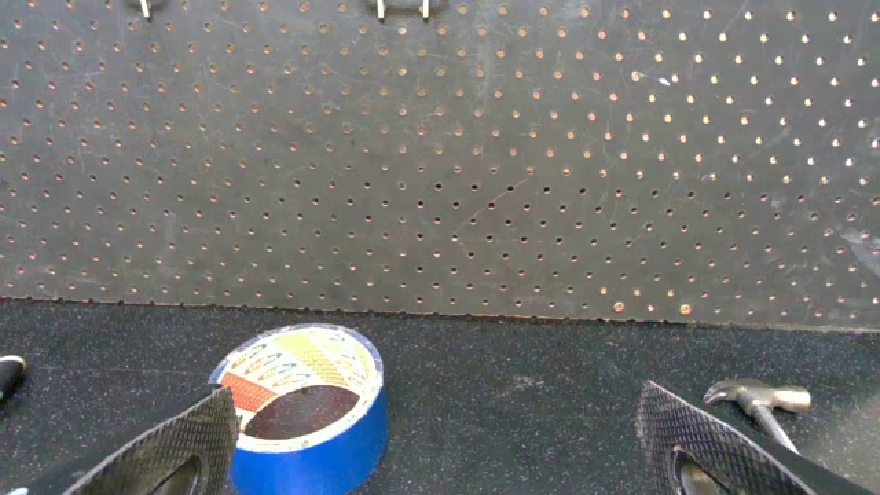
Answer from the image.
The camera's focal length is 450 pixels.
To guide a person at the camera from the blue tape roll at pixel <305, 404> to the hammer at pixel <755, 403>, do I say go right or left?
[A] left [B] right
[B] right
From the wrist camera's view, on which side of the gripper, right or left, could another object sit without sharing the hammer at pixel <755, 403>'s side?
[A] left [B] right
[A] left
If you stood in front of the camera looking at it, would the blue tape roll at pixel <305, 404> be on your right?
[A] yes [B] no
[A] yes
